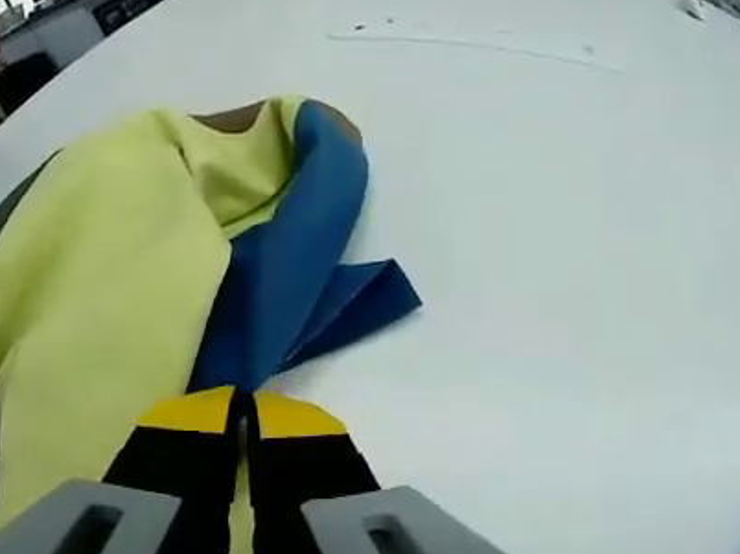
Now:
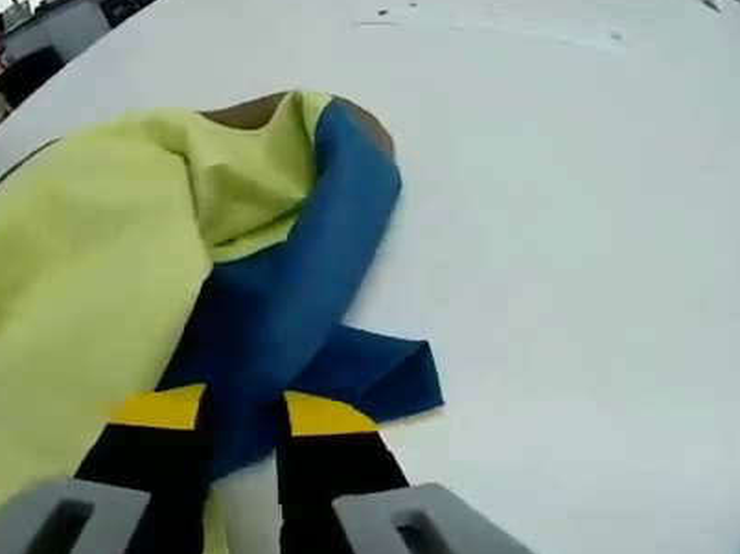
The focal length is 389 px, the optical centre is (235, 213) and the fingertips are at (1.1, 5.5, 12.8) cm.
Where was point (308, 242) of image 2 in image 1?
[282, 229]
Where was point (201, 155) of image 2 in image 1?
[193, 154]
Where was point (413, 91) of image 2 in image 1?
[386, 99]
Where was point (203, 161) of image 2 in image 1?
[195, 159]
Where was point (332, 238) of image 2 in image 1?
[304, 228]
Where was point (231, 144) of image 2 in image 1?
[218, 145]
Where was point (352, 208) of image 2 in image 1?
[324, 199]
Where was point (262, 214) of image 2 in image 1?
[242, 205]
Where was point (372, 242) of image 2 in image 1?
[343, 231]
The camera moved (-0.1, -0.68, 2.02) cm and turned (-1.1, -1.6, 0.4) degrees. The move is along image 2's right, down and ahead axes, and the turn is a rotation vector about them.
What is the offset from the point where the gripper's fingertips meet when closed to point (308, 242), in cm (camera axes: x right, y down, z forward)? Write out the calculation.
Match in image 1: (282, 229)
Lens distortion: small
Corrected for the turn = (282, 229) rotated by (1.1, 1.6, -0.4) degrees = (293, 221)
Disparity in y = 221 − 242 = -21 px
Pixels from centre = 221 − 213 = 8 px
Depth = (focal length × move down − pixels from centre × move ahead) / disparity = (389 × (-0.68) − 8 × 2.02) / (-21) = (-264.52 − 16.16) / (-21) = -280.68 / (-21) = 13.4 cm
Right of the camera = (x − centre x) × depth / focal length = (308 − 235) × 13.4 / 389 = 2.5 cm
Down from the camera = (y − centre y) × depth / focal length = (242 − 213) × 13.4 / 389 = 1.0 cm
Offset = (right, down, depth) − fingertips = (2.5, 1.0, 13.4) − (1.1, 5.5, 12.8) = (1.4, -4.5, 0.6) cm
Between the fingers? no
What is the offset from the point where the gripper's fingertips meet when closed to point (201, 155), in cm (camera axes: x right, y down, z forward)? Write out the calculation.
Match in image 1: (193, 154)
Lens distortion: small
Corrected for the turn = (193, 154) rotated by (1.1, 1.6, -0.4) degrees = (203, 147)
Disparity in y = 147 − 155 = -8 px, too small to triangulate
Estimated depth ≈ 16.6 cm
Right of the camera = (x − centre x) × depth / focal length = (201 − 235) × 16.6 / 389 = -1.5 cm
Down from the camera = (y − centre y) × depth / focal length = (155 − 213) × 16.6 / 389 = -2.5 cm
Offset = (right, down, depth) − fingertips = (-1.5, -2.5, 16.6) − (1.1, 5.5, 12.8) = (-2.6, -8.0, 3.8) cm
Between the fingers? no
